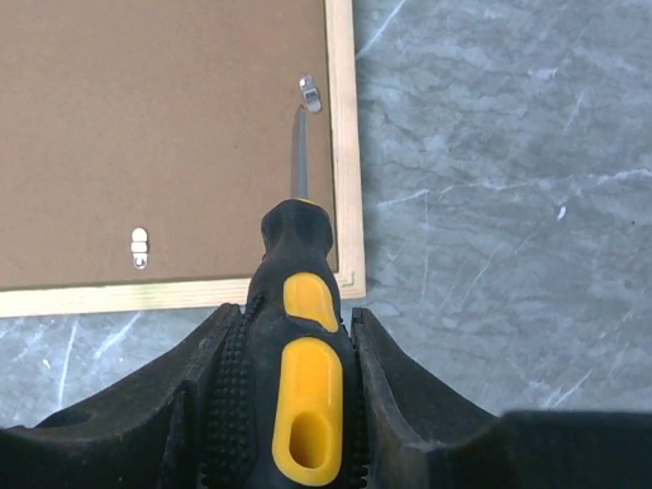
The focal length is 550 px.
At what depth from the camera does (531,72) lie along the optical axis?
33.2 cm

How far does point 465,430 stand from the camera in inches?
2.80

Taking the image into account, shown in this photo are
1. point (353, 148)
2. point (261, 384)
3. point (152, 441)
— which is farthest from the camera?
point (353, 148)

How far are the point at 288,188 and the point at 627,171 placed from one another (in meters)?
0.206

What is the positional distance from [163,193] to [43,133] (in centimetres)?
7.8

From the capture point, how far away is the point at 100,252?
0.319m

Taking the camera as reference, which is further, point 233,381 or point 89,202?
point 89,202

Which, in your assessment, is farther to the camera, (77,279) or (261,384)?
(77,279)

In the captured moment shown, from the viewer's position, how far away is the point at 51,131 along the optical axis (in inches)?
12.40

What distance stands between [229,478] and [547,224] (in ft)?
0.958

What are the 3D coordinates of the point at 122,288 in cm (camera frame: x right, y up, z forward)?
(-11.7, -2.5, 31.3)

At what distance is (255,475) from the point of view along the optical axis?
89mm

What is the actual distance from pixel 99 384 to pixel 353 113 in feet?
0.732

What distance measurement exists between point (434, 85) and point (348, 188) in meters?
0.084

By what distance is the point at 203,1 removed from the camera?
31.5 cm

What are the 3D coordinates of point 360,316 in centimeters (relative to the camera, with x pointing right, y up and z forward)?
(0.8, -1.7, 13.1)

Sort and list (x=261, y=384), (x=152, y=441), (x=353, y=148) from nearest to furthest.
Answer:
(x=152, y=441) → (x=261, y=384) → (x=353, y=148)

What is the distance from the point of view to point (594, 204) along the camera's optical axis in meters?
0.336

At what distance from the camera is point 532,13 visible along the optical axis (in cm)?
33.0

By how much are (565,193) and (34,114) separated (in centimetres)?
31.8

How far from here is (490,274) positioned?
1.101 feet

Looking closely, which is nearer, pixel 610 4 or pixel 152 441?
pixel 152 441

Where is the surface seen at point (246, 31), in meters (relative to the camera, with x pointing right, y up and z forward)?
(-0.046, 0.123, 0.316)
